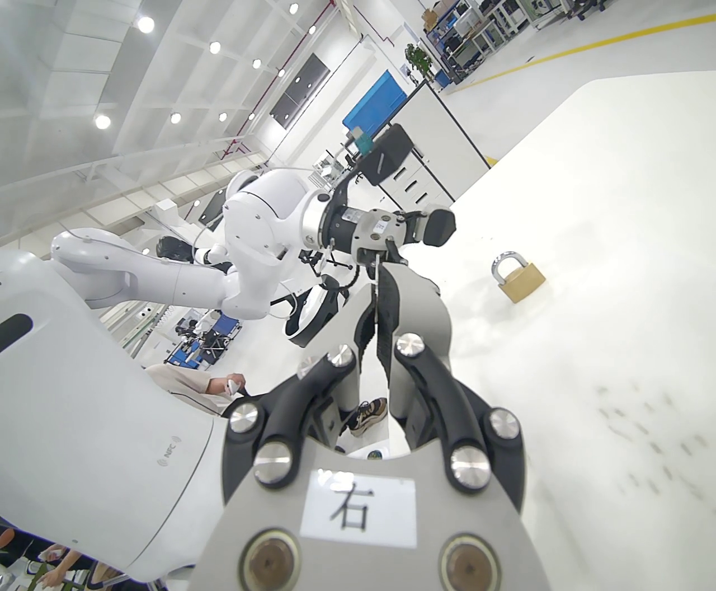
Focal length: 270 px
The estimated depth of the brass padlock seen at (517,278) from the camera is 30.2 cm.
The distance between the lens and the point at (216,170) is 518.6 cm.
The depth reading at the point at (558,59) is 259.0 cm.
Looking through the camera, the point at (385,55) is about 507.1 cm away.
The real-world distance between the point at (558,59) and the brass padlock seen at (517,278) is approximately 369.8 cm.
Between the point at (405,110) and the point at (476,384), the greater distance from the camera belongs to the point at (405,110).
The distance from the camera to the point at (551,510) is 17.5 cm.
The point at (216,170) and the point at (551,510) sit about 634.6 cm from each other.
